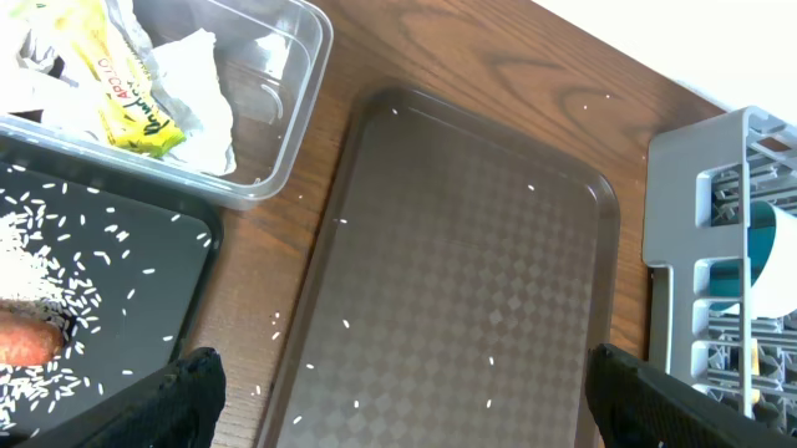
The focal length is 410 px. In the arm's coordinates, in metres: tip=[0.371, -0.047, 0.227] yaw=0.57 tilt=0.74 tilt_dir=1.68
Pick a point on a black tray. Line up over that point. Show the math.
Black tray: at (128, 347)
Going straight down, the gripper lands at: (283, 323)
Error right in the image ≈ -0.100 m
Error up in the image ≈ -0.015 m
Image right, in the arm's axes = (cos(yaw), sin(yaw)) = (cos(0.57), sin(0.57)) = (0.842, 0.540)
Image up, in the arm's axes = (-sin(yaw), cos(yaw)) = (-0.540, 0.842)
Move = error right × image right + error up × image up = -0.100 × (0.842, 0.540) + (-0.015) × (-0.540, 0.842) = (-0.076, -0.067) m
Goal = tip + move = (0.371, -0.047) + (-0.076, -0.067) = (0.295, -0.114) m
Length of the move = √((-0.076)² + (-0.067)²) = 0.101 m
Already lined up (within 0.02 m)? 0.101 ≥ 0.02, so no
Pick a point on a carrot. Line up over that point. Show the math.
Carrot: at (31, 341)
Going straight down, the gripper lands at: (283, 323)
Error right in the image ≈ -0.144 m
Error up in the image ≈ -0.008 m
Image right, in the arm's axes = (cos(yaw), sin(yaw)) = (cos(0.57), sin(0.57)) = (0.842, 0.540)
Image up, in the arm's axes = (-sin(yaw), cos(yaw)) = (-0.540, 0.842)
Move = error right × image right + error up × image up = -0.144 × (0.842, 0.540) + (-0.008) × (-0.540, 0.842) = (-0.117, -0.084) m
Goal = tip + move = (0.371, -0.047) + (-0.117, -0.084) = (0.254, -0.131) m
Length of the move = √((-0.117)² + (-0.084)²) = 0.144 m
Already lined up (within 0.02 m)? 0.144 ≥ 0.02, so no
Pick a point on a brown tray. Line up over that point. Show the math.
Brown tray: at (455, 309)
Going straight down, the gripper lands at: (283, 323)
Error right in the image ≈ 0.145 m
Error up in the image ≈ 0.011 m
Image right, in the arm's axes = (cos(yaw), sin(yaw)) = (cos(0.57), sin(0.57)) = (0.842, 0.540)
Image up, in the arm's axes = (-sin(yaw), cos(yaw)) = (-0.540, 0.842)
Move = error right × image right + error up × image up = 0.145 × (0.842, 0.540) + 0.011 × (-0.540, 0.842) = (0.116, 0.088) m
Goal = tip + move = (0.371, -0.047) + (0.116, 0.088) = (0.487, 0.041) m
Length of the move = √(0.116² + 0.088²) = 0.146 m
Already lined up (within 0.02 m)? 0.146 ≥ 0.02, so no
